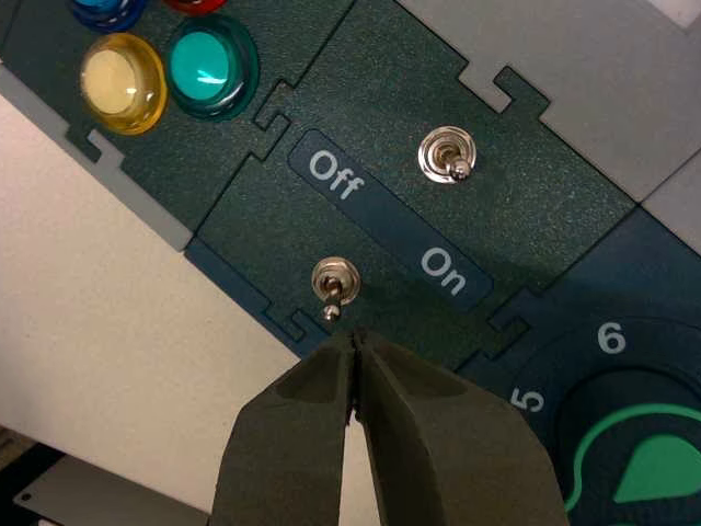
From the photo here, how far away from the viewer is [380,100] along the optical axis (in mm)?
142

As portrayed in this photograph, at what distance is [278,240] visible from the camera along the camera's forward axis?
160mm

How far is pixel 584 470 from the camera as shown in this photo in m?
0.136

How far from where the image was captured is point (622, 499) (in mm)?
135

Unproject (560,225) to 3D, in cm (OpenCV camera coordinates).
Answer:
(6.2, -1.1, 14.0)

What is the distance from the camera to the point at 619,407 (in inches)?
5.17

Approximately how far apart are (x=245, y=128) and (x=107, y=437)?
276 millimetres

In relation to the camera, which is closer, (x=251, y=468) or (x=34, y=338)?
(x=251, y=468)

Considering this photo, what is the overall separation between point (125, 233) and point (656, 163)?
0.262 m

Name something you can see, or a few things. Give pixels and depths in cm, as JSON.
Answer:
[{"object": "bottom switch", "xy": [335, 288], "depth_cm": 15.8}, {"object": "green knob", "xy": [664, 466], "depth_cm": 13.0}]

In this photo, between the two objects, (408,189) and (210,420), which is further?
(210,420)

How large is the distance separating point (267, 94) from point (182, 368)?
20.4cm

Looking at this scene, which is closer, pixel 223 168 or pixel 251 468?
pixel 251 468

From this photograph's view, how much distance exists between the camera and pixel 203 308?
10.86 inches

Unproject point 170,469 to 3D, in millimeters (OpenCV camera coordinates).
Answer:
(-125, 144, 316)

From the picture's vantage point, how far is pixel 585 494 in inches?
5.43

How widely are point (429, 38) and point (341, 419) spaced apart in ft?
0.360

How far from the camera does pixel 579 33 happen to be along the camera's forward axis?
128 mm
